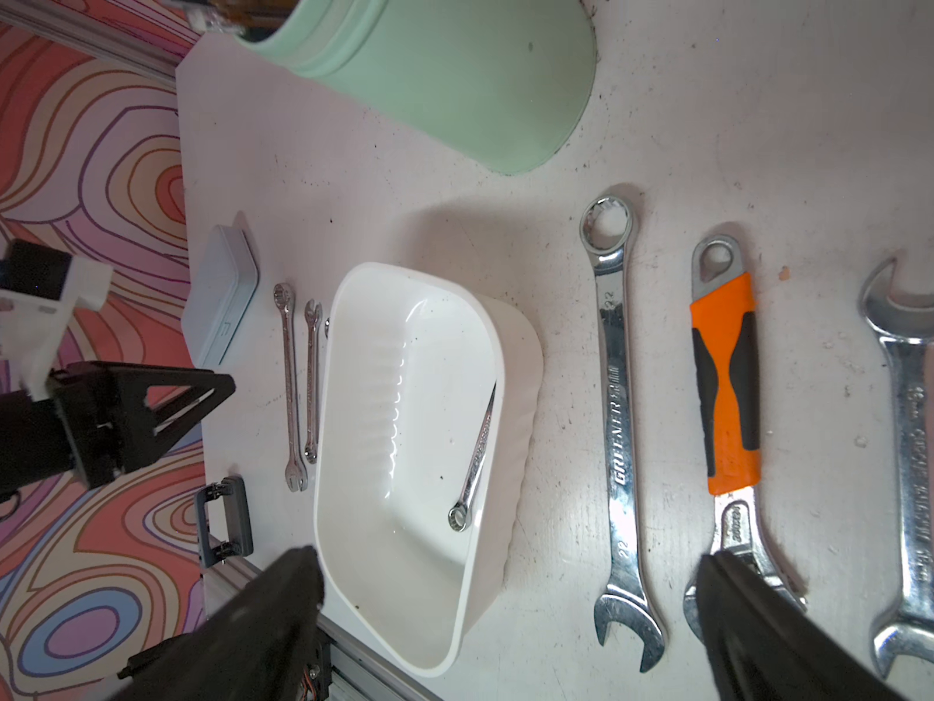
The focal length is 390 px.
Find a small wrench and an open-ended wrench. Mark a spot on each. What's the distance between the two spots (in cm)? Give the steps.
Small wrench: pixel (284, 295), depth ≈ 45.5 cm
Open-ended wrench: pixel (918, 629), depth ≈ 16.8 cm
Gap in the image plane ≈ 47.5 cm
Depth gap = 45.5 - 16.8 = 28.7 cm
Distance = sqrt(gap in the image plane^2 + depth gap^2) = sqrt(47.5^2 + 28.7^2) = 55.5 cm
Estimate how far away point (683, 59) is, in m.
0.210
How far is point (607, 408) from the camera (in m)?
0.237
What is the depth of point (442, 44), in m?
0.160
